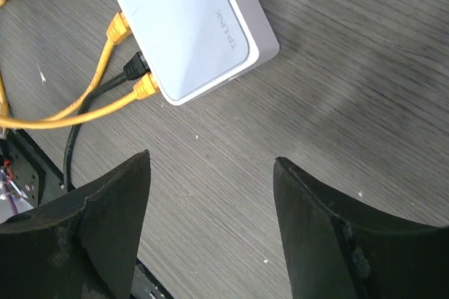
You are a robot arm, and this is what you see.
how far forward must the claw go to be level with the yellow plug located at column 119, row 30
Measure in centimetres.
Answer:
Around 9.3 cm.
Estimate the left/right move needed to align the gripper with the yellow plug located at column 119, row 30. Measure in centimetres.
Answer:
5.9 cm to the left.
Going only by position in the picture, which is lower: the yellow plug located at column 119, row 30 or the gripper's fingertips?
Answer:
The gripper's fingertips.
